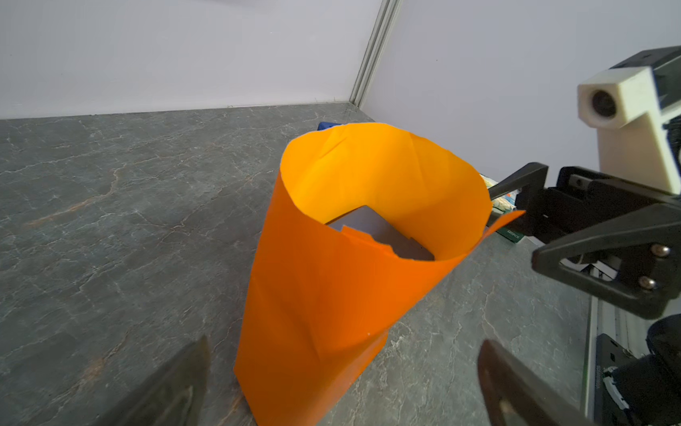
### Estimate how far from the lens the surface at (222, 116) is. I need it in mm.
About 522 mm from the camera.

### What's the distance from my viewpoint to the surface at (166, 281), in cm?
Maybe 27.6 cm.

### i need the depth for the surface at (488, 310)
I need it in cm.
Roughly 40.3 cm.

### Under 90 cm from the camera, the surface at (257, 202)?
Yes

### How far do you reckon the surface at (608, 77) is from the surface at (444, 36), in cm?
Roughly 59.4 cm.

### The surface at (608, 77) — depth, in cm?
18.0 cm.

